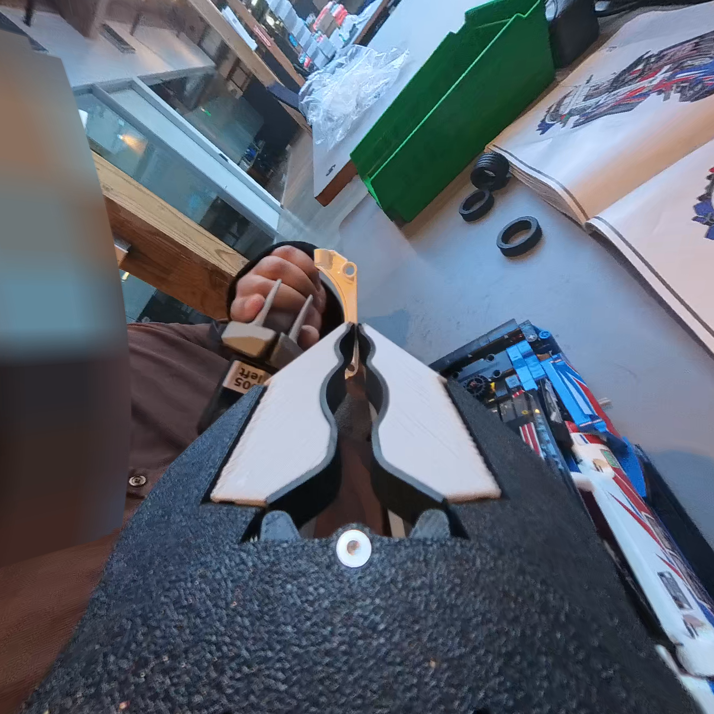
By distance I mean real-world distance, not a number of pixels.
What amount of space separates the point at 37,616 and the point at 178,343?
0.907ft

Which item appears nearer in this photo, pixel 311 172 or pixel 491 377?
pixel 491 377

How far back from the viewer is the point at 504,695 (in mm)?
38

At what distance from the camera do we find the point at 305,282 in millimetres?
255

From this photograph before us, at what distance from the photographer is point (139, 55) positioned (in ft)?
13.768

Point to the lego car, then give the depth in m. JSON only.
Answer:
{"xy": [572, 417], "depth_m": 0.179}

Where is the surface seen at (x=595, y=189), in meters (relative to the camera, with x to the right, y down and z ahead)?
(0.210, -0.148, 0.264)

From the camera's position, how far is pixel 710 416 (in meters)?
0.176

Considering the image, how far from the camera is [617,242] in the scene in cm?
23.1

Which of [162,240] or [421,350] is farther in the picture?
[162,240]

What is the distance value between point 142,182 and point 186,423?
4.745 m

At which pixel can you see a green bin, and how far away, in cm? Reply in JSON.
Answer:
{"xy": [456, 116], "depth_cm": 41.8}

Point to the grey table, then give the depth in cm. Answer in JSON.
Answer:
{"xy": [444, 278], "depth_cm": 39.3}

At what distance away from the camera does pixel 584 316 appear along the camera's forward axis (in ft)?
0.821

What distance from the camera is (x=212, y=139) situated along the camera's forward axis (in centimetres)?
483.9

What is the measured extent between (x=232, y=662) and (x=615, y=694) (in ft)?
0.161

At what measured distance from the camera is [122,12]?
4.326 meters

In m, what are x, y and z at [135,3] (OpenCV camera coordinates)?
(-3.334, -5.322, 4.510)

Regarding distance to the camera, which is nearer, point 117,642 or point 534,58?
point 117,642

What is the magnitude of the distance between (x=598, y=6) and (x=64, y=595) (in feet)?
2.831
